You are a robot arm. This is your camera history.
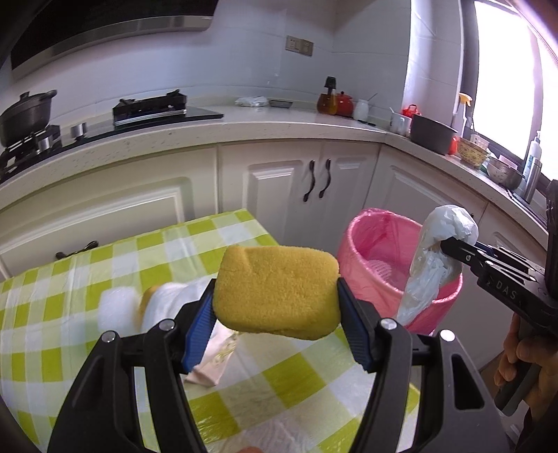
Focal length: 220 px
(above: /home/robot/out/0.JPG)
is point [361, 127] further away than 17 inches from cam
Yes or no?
Yes
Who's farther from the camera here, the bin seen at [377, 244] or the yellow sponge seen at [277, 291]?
The bin
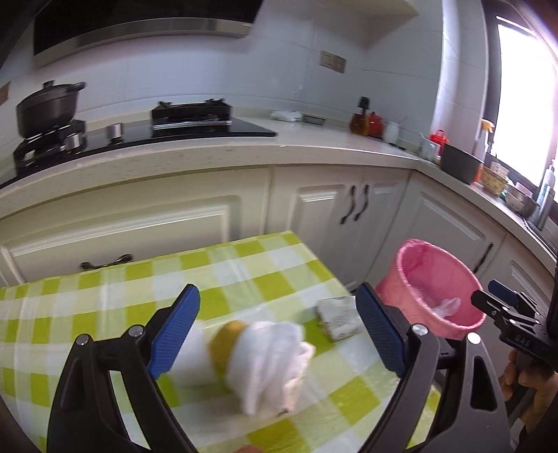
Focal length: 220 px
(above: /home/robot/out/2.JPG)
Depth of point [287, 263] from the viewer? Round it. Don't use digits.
Sixteen inches
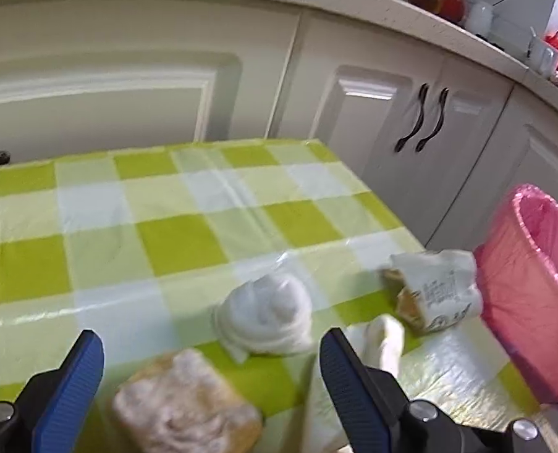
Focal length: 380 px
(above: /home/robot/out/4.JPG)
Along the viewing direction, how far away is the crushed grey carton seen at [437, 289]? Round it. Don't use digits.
Ten inches
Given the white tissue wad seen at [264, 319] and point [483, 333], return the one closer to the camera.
The white tissue wad seen at [264, 319]
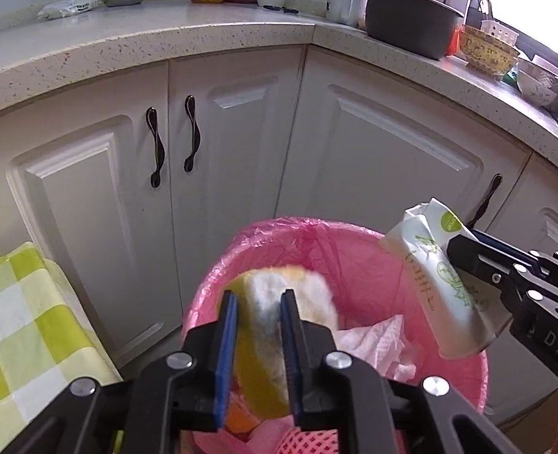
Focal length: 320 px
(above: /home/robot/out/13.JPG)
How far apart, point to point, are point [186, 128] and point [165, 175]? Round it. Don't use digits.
Three inches
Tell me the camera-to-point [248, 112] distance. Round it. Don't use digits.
Twenty-one inches
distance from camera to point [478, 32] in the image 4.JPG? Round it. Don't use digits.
Thirty-three inches
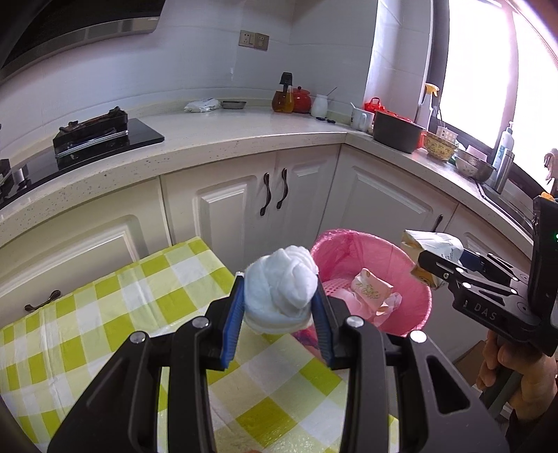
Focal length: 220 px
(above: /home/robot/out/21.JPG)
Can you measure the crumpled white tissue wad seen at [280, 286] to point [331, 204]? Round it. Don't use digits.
Thirty inches
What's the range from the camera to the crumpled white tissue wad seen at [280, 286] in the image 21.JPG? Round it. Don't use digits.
Four inches
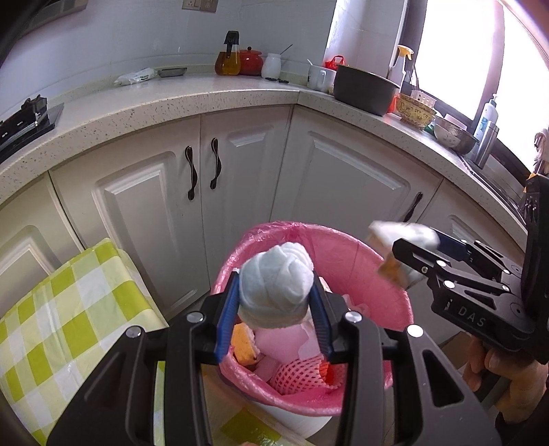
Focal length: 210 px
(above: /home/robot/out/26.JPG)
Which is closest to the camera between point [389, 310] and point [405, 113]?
Point [389, 310]
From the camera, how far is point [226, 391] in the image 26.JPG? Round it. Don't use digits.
Seven inches
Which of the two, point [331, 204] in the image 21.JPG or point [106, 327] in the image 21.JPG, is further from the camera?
Point [331, 204] in the image 21.JPG
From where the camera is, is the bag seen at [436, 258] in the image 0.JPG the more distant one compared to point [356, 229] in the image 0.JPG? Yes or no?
No
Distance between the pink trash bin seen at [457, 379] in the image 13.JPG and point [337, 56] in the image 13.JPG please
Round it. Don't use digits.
Twenty-one inches
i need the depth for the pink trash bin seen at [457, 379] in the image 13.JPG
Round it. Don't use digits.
Nine inches
